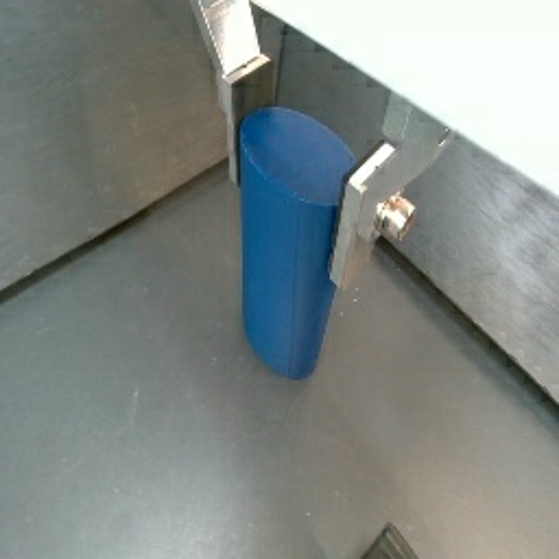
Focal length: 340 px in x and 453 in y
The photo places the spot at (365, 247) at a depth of thirteen centimetres.
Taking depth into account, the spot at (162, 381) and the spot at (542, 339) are twenty-two centimetres apart.
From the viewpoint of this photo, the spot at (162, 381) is nineteen centimetres away.
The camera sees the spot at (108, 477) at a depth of seventeen centimetres.
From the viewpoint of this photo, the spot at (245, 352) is twenty centimetres away.
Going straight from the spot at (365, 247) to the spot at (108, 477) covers fifteen centimetres.
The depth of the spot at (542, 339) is nineteen centimetres.
